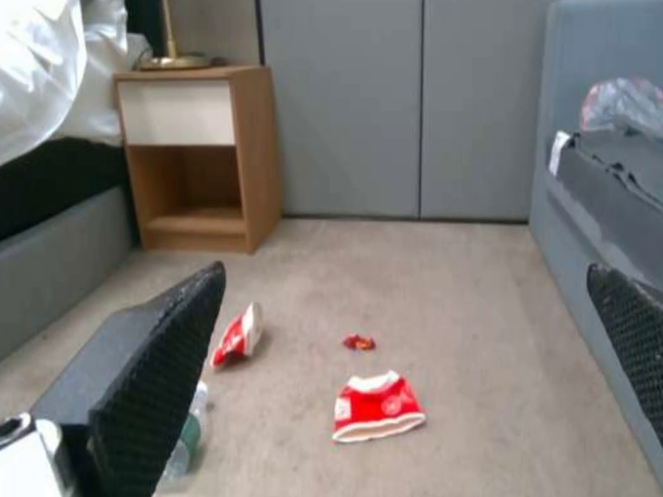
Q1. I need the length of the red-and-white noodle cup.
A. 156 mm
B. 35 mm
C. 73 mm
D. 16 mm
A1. A

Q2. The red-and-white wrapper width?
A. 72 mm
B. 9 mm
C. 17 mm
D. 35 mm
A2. A

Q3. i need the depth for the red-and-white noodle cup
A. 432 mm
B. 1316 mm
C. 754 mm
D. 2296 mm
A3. C

